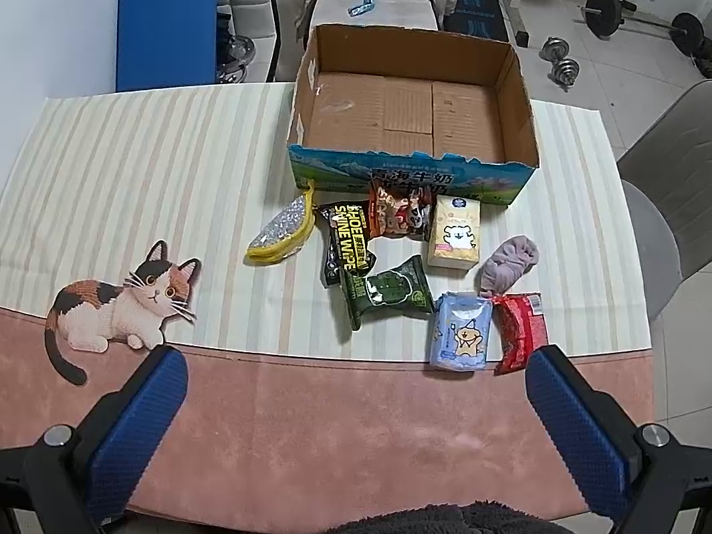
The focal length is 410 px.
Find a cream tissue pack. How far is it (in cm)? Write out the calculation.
Position in the image: (453, 234)
Edge pixels: (452, 268), (457, 197)
Size in pixels = √((457 − 452)² + (268 − 197)²) = 71 px
True size ≈ 9.3 cm
Distance = focal length × true size ÷ size in pixels = 410 × 9.3 ÷ 71 = 53.7 cm
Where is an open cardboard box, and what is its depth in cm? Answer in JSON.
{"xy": [519, 95], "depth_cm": 54.8}
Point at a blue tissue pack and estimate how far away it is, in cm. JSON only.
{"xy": [460, 331], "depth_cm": 47.4}
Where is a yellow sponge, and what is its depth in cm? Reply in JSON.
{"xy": [283, 228], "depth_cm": 52.1}
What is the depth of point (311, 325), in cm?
49.8
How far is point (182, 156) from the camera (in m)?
0.598
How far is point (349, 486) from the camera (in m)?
0.414
